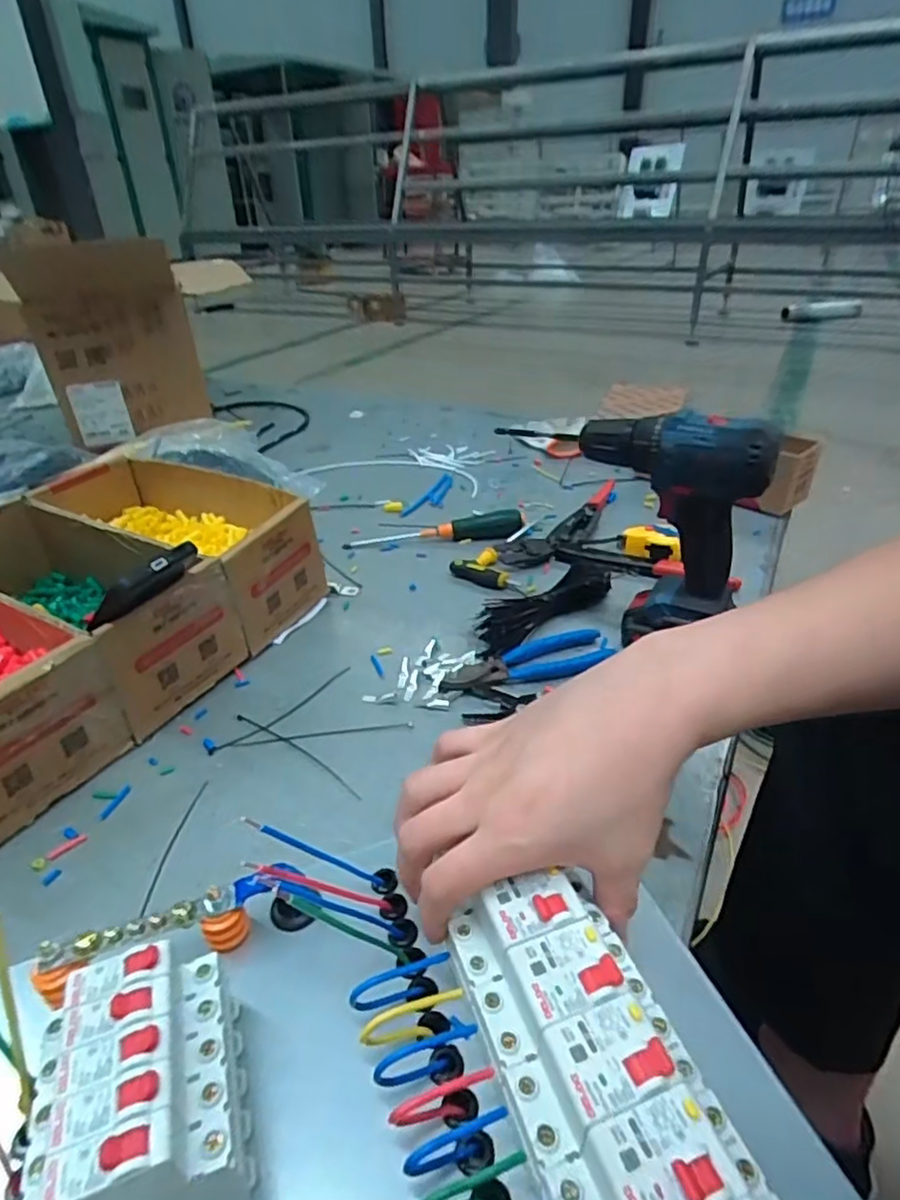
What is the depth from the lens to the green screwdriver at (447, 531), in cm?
82.3
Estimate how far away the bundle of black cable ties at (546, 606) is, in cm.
66.3
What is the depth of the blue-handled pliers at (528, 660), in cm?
59.4
